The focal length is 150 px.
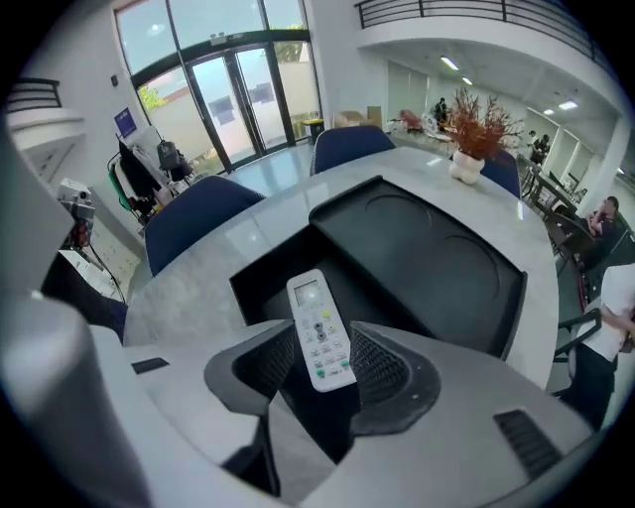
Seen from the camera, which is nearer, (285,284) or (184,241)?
(285,284)

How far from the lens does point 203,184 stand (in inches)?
13.88

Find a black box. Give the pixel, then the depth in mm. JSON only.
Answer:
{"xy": [427, 259], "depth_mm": 127}

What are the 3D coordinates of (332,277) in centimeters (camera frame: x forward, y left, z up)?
(20.1, -2.0, -4.0)

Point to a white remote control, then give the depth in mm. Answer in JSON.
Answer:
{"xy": [319, 332], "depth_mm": 139}

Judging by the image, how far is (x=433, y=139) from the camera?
4.997 feet

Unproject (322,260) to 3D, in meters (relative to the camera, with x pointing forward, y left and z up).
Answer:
(0.218, -0.007, -0.018)

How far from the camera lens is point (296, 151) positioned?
311.0cm

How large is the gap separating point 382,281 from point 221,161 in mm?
4009

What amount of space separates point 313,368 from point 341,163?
561 mm

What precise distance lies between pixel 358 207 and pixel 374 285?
9.8 cm

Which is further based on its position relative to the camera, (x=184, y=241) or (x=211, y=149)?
(x=211, y=149)

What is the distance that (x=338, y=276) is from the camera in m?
0.20

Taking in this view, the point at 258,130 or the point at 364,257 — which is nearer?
the point at 364,257

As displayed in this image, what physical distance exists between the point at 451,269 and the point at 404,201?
10.5 centimetres

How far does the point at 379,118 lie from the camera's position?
127.65 inches

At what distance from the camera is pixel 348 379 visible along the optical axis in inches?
4.30

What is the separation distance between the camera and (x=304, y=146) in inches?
128.83

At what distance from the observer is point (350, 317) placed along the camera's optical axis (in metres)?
0.17
